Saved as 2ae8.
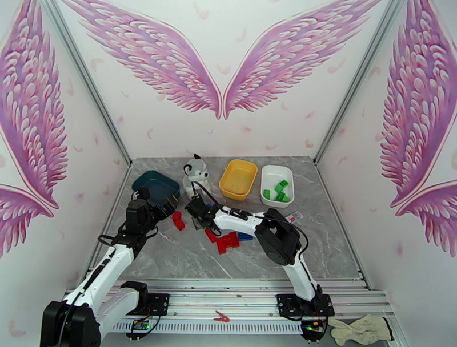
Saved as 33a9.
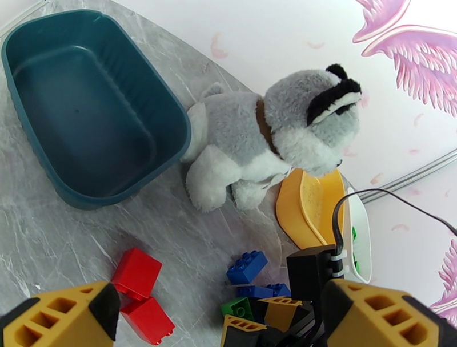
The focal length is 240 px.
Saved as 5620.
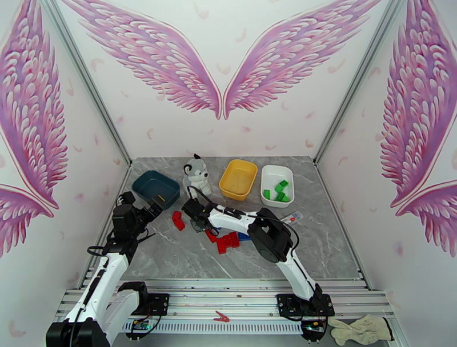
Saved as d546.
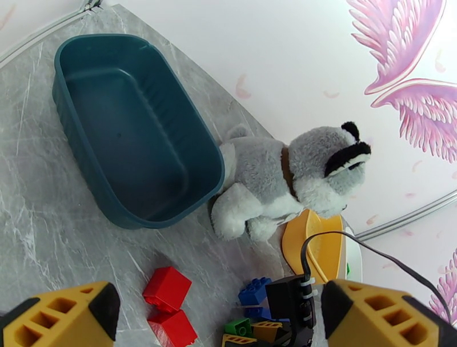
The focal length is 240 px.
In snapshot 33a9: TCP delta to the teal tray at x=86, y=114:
6.3 in to the left / 1.6 in up / 7.5 in forward
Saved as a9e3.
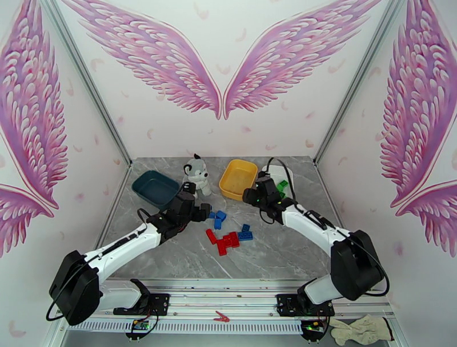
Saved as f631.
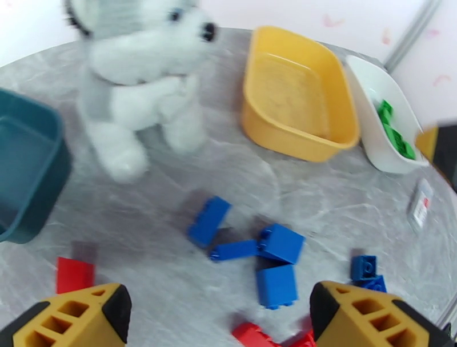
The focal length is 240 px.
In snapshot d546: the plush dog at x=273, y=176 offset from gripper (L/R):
2.4 in to the right
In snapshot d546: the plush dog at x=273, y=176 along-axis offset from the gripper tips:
7.8 in
